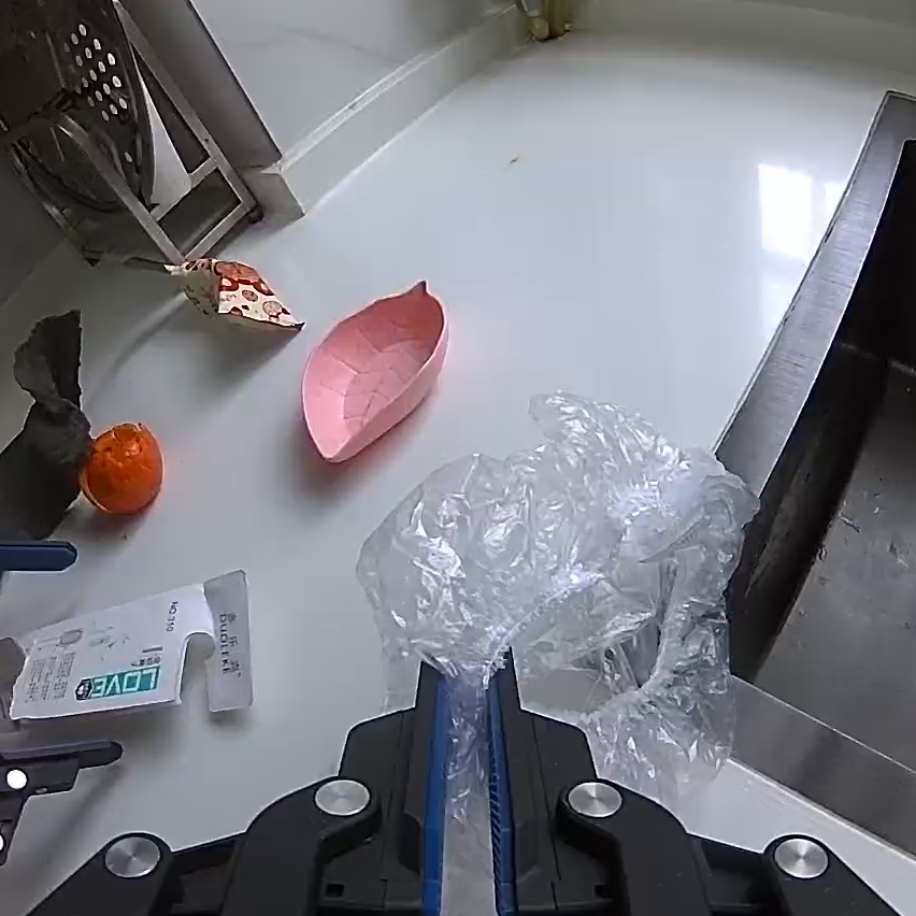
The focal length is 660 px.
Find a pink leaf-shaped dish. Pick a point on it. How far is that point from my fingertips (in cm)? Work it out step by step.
Where the fingertips would meet: pixel (467, 700), depth ~ 12.9 cm
Pink leaf-shaped dish: pixel (371, 369), depth ~ 30.0 cm
Ahead = object depth - fingertip depth = 30.0 - 12.9 = 17.1 cm
Right of the fingertips ~ -4.3 cm
Down from the fingertips ~ -10.6 cm
Distance = sqrt(ahead**2 + right**2 + down**2) = sqrt(17.1**2 + (-4.3)**2 + (-10.6)**2) = 20.6 cm
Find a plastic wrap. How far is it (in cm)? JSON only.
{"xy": [586, 554], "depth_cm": 12.0}
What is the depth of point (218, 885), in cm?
6.7
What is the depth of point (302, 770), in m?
0.214
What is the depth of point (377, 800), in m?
0.076
